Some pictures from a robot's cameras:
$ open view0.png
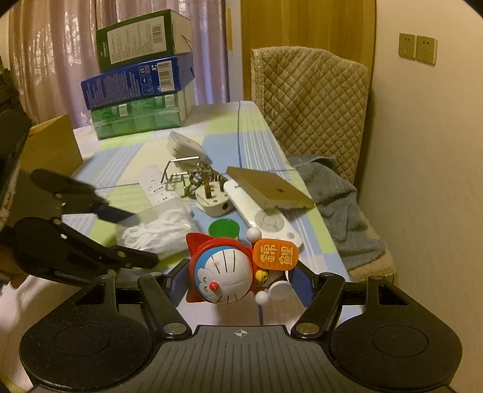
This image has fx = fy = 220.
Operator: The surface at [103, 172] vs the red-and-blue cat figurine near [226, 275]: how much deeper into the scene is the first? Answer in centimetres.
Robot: 28.3 centimeters
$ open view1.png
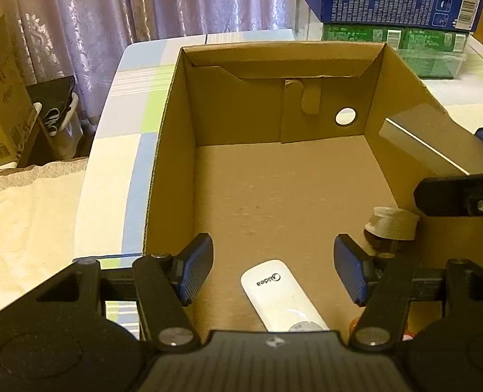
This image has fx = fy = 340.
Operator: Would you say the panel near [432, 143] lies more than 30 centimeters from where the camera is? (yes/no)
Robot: No
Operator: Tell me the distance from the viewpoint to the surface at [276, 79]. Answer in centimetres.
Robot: 32.3 centimeters
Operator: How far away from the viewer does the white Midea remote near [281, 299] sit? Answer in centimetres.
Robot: 25.5 centimeters
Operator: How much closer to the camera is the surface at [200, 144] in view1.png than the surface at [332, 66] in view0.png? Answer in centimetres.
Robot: 20.3 centimeters
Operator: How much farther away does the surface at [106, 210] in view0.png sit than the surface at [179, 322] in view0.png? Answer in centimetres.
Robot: 15.2 centimeters
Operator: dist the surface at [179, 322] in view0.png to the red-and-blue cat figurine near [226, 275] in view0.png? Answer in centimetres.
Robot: 5.6 centimeters
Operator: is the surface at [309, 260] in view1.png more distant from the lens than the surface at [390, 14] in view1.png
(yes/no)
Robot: No
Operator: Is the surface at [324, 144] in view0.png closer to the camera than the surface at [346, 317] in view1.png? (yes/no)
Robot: No
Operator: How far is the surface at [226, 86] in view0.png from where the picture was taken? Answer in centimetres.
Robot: 137.5 centimeters
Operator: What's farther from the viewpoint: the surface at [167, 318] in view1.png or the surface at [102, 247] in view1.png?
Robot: The surface at [102, 247] in view1.png
